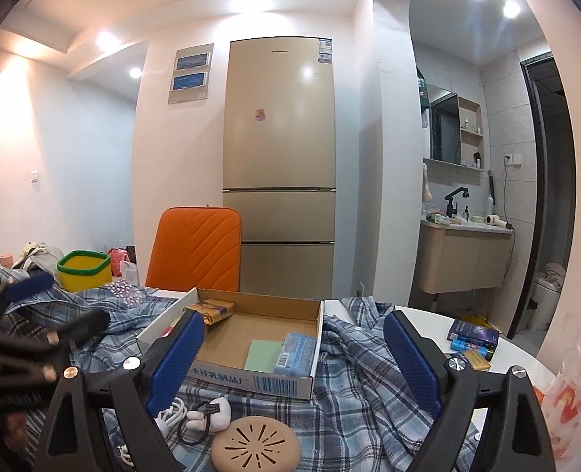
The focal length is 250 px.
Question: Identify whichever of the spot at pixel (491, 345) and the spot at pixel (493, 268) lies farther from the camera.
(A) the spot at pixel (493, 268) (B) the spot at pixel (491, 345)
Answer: A

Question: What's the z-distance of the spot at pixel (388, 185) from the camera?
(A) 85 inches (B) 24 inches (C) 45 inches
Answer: C

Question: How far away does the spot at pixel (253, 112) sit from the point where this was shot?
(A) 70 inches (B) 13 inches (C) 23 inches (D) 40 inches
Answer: D

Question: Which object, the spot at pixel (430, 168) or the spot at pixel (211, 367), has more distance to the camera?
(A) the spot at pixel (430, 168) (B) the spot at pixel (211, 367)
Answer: A

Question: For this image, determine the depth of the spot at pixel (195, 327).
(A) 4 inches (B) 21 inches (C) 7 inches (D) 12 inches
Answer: A

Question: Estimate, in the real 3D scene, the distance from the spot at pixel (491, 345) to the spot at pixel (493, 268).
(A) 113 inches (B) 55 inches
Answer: B

